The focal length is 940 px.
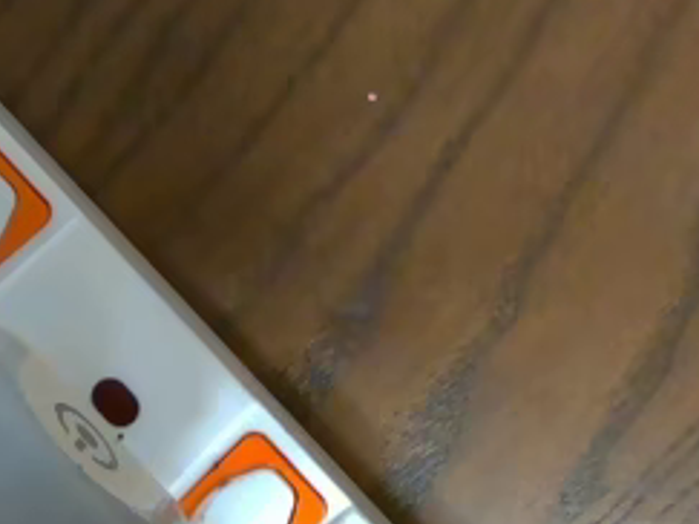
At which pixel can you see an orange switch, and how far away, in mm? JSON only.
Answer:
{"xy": [257, 485], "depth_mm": 124}

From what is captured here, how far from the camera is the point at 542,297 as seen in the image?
148mm

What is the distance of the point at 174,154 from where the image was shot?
14.2cm

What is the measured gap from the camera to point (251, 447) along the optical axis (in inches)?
4.93

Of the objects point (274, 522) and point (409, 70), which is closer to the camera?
point (274, 522)

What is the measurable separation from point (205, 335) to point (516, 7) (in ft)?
0.223

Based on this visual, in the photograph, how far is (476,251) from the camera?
0.147 meters

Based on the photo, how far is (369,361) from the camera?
0.146 m

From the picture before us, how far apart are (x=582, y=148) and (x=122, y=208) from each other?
0.232ft

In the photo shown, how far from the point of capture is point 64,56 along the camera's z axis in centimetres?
13.9

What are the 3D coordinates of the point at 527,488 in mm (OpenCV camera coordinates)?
(27, 35, 149)

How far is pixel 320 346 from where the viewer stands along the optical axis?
0.476 ft

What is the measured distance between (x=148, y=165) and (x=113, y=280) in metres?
0.026

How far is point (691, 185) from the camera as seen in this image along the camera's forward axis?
0.490 ft

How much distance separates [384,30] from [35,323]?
0.068m

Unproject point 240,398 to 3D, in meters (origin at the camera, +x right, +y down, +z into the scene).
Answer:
(-0.015, 0.019, 0.126)

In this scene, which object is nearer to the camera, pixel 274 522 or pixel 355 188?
pixel 274 522
